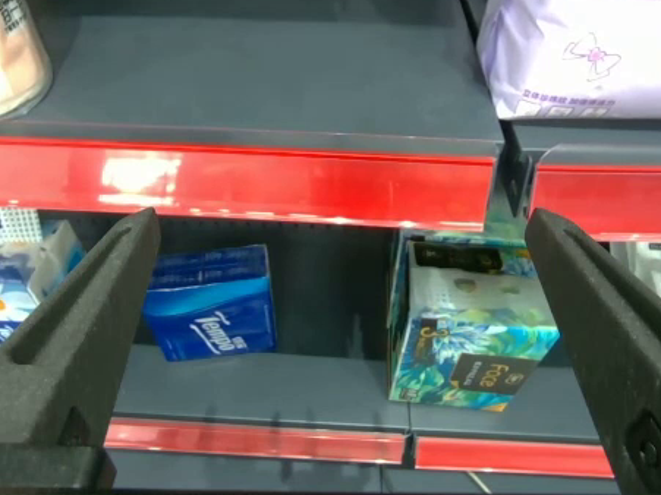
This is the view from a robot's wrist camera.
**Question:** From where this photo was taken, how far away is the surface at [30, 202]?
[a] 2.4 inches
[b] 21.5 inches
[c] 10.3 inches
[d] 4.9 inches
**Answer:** c

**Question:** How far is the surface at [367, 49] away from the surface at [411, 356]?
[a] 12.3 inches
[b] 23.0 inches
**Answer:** a

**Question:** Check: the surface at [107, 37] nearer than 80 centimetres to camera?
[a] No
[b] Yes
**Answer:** b

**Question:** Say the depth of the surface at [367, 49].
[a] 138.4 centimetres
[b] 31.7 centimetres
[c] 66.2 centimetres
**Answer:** b

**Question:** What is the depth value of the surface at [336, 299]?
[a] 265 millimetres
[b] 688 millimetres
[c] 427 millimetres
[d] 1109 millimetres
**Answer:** b

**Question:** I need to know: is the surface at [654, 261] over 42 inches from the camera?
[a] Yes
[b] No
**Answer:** b

